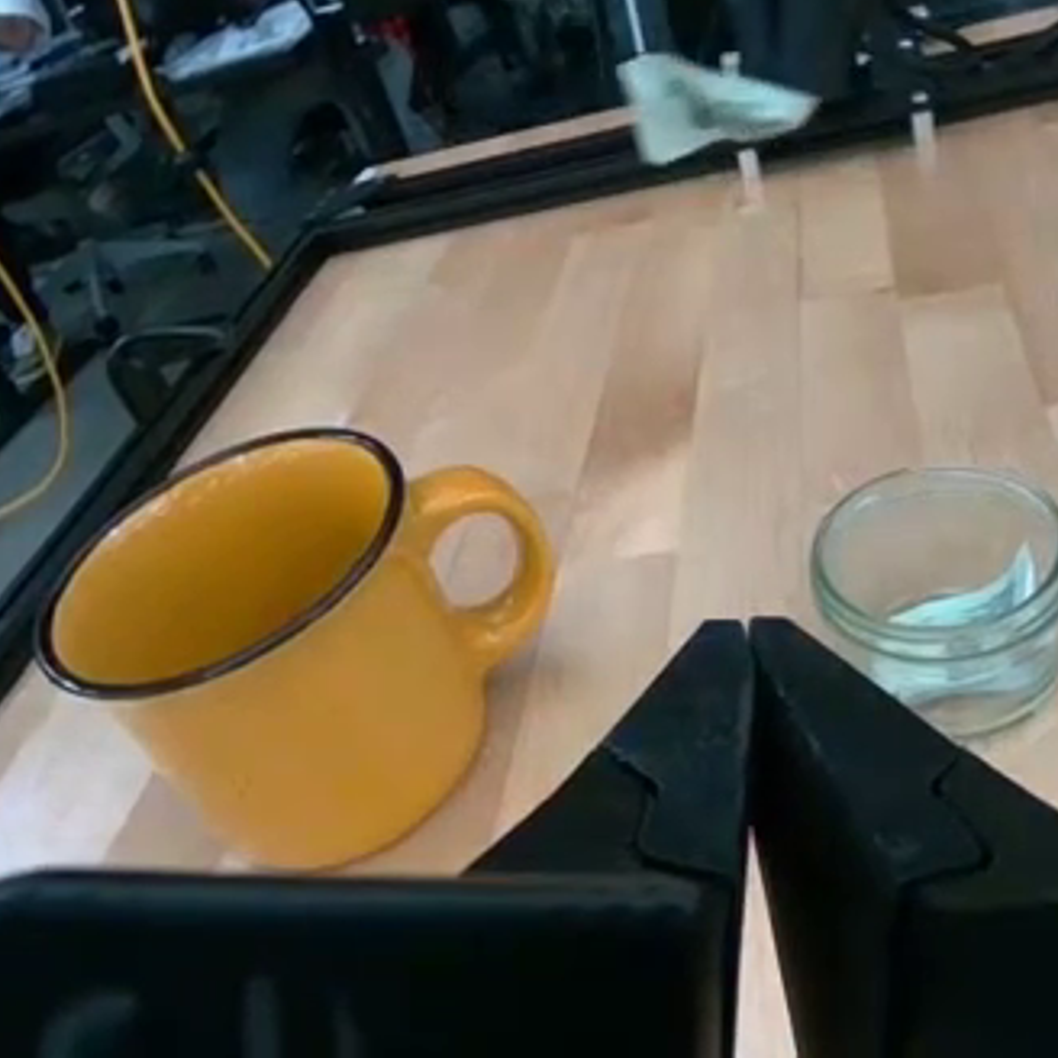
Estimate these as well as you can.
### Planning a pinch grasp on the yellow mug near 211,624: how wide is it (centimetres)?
13.4 centimetres

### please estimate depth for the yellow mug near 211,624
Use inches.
13.7 inches

